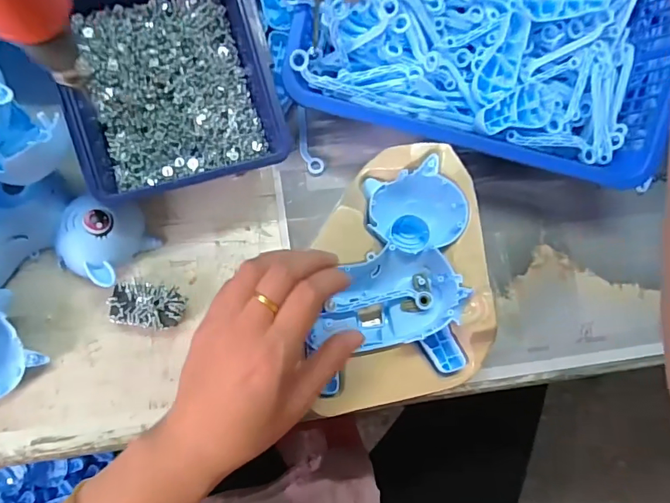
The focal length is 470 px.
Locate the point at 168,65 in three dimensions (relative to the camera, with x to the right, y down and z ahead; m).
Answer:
(-0.126, -0.139, 0.363)

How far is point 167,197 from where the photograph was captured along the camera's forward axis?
37.5 cm

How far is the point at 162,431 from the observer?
25.8 cm

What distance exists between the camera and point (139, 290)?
34.0 cm

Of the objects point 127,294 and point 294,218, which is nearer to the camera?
point 127,294

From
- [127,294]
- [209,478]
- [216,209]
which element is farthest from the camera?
[216,209]

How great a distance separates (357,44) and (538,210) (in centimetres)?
20.2

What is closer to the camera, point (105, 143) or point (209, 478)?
point (209, 478)

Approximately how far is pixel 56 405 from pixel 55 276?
3.87 inches

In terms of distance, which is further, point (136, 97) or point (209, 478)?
point (136, 97)

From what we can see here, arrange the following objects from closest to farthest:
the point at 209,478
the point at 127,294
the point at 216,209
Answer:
the point at 209,478 < the point at 127,294 < the point at 216,209

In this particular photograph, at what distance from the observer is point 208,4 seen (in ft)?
1.229

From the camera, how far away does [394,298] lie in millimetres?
348

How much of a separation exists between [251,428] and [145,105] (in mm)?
256

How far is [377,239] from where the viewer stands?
344 mm

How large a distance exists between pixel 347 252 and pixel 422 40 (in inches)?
7.09

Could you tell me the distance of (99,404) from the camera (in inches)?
13.21

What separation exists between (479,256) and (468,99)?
0.137m

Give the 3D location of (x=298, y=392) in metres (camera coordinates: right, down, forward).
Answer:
(-0.021, 0.082, 0.265)

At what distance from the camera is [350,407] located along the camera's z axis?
0.326 m

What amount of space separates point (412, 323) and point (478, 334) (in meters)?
0.047

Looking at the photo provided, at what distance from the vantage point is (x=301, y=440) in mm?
976

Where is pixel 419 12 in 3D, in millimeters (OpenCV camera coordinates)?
(64, -182, 382)
